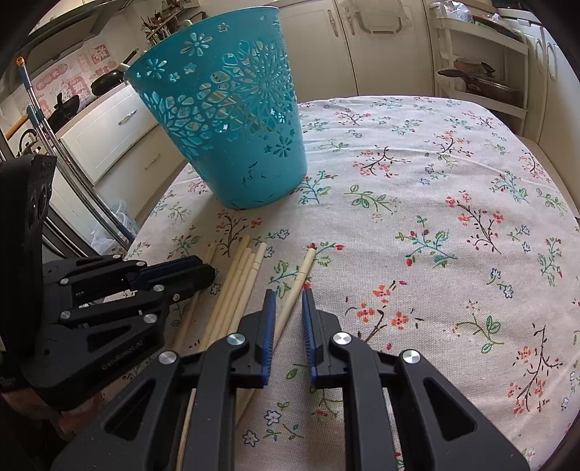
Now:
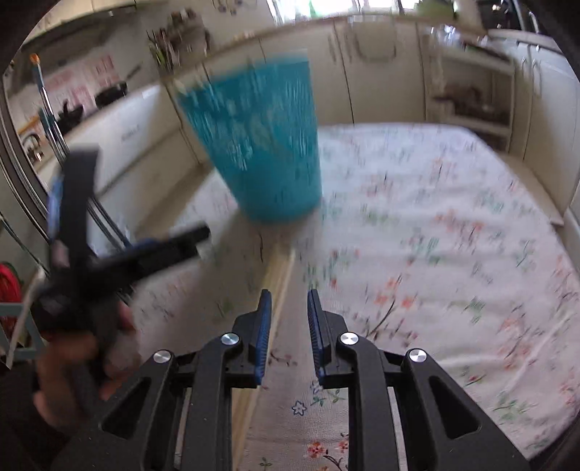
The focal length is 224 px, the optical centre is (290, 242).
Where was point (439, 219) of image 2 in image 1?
[450, 204]
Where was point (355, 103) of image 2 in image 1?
[359, 78]
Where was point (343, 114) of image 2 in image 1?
[347, 90]
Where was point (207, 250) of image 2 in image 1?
[178, 240]
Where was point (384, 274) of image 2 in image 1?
[374, 276]
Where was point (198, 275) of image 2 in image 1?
hidden
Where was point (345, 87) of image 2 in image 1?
[348, 61]
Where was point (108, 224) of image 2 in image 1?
[104, 214]
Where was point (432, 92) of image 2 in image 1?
[441, 68]
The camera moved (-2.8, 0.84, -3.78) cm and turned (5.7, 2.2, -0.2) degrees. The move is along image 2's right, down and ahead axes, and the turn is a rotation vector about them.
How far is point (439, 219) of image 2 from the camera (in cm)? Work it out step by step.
Same point in image 1: (450, 204)
Lens distortion: too large to triangulate
Depth: about 18.5 cm
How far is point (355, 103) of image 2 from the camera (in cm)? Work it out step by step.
Same point in image 1: (359, 78)
Lens distortion: too large to triangulate
Depth: about 88.2 cm
